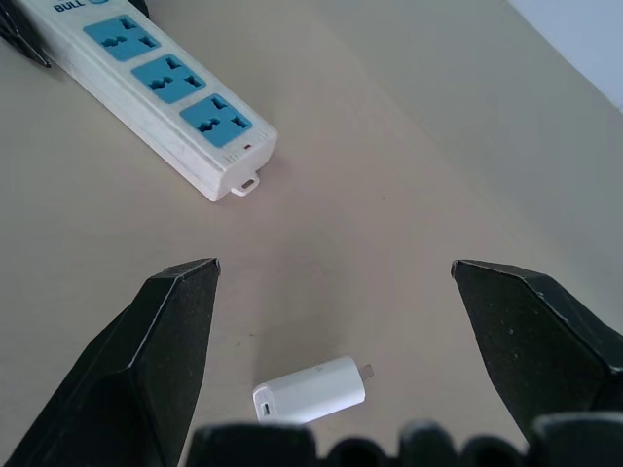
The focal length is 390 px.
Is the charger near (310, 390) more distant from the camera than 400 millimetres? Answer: no
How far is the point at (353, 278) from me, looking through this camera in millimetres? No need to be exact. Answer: 231 millimetres
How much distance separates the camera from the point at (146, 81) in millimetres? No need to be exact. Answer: 198 millimetres
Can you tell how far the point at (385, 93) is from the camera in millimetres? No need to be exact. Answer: 309 millimetres
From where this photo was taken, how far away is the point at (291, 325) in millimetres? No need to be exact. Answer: 210 millimetres
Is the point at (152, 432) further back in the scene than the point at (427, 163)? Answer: no
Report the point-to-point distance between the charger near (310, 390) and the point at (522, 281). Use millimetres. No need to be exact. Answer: 130 millimetres
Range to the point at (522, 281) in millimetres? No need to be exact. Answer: 74 millimetres
